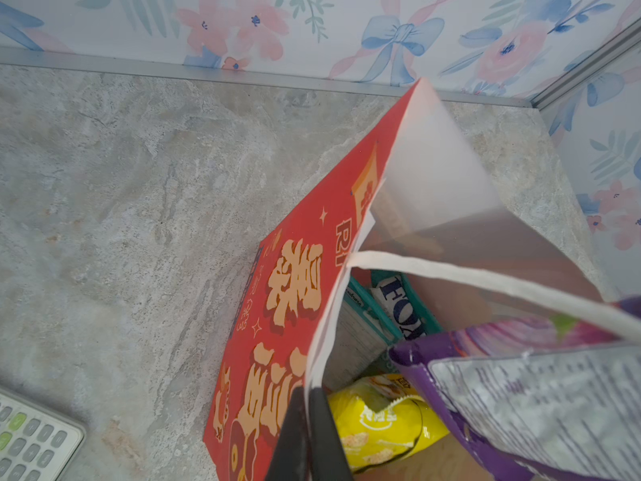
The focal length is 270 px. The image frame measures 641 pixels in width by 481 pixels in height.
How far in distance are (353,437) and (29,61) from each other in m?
0.494

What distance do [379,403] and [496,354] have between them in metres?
0.074

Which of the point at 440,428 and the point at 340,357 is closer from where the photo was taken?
the point at 440,428

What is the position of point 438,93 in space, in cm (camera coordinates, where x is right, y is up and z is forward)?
(24.5, 28.6, 57.6)

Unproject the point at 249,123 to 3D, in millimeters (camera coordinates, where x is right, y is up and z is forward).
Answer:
(-103, 155, 385)

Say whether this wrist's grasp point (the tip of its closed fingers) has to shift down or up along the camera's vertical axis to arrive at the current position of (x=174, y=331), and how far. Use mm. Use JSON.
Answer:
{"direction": "down", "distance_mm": 38}

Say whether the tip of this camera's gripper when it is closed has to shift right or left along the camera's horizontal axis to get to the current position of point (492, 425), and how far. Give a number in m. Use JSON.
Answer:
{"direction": "right", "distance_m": 0.067}

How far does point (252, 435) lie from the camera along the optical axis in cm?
12.1

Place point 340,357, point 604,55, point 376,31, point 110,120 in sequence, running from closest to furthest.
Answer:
point 340,357 < point 110,120 < point 376,31 < point 604,55

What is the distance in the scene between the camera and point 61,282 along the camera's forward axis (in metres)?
0.258

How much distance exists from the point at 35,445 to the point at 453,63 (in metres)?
0.761

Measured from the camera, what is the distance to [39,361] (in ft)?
0.774

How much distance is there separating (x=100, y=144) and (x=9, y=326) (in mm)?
194

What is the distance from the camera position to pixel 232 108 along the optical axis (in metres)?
0.381

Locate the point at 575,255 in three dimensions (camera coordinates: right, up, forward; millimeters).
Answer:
(532, -31, 579)

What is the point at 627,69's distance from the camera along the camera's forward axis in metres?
0.597

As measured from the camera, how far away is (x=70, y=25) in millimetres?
313

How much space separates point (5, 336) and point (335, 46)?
52.1 centimetres

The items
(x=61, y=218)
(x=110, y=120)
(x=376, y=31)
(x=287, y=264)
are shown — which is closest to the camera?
(x=287, y=264)

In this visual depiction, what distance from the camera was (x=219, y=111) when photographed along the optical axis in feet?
1.224

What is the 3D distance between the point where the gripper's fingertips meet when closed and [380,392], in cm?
7.0

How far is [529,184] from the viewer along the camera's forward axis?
589 mm

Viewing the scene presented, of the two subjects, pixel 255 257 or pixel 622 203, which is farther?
pixel 622 203

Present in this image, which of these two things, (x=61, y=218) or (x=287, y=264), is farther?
(x=61, y=218)

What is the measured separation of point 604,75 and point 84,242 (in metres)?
1.008

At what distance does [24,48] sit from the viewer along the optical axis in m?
0.317

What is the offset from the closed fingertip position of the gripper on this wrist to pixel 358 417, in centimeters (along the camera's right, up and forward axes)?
(2.3, -3.1, 4.3)
